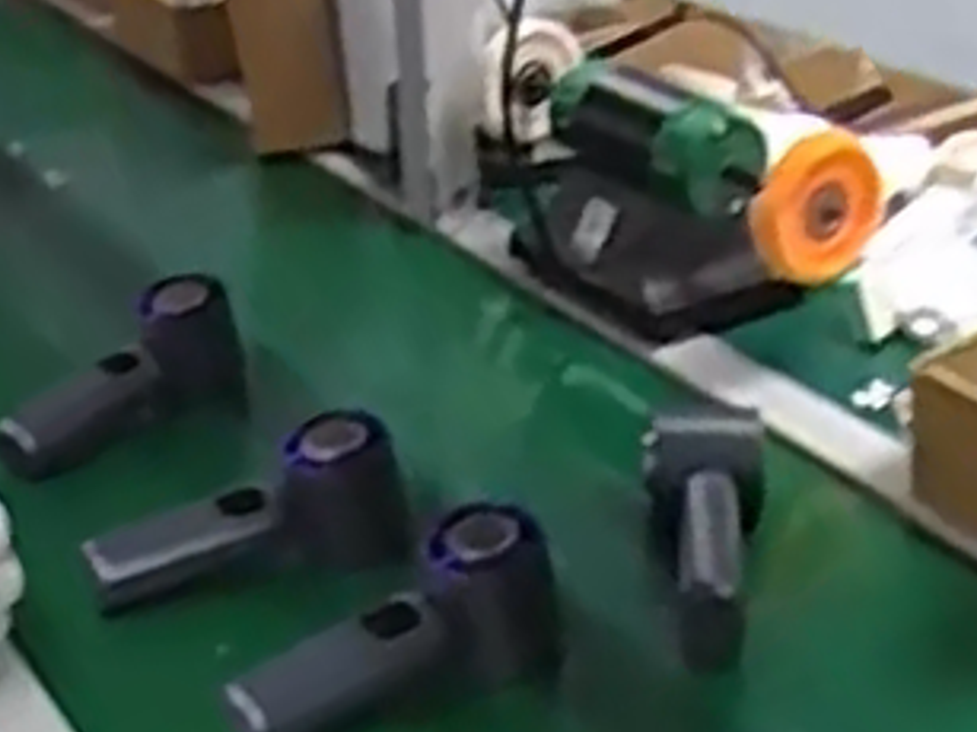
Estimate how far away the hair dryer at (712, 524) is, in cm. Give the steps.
Edge pixels: (704, 410), (704, 672)
True span ≈ 12.0 cm
Apparent span = 672 - 410 = 262 px
Focal length ≈ 1860 px
Distance from the camera = focal length * true span / apparent span = 1860 * 12.0 / 262 = 85.2 cm
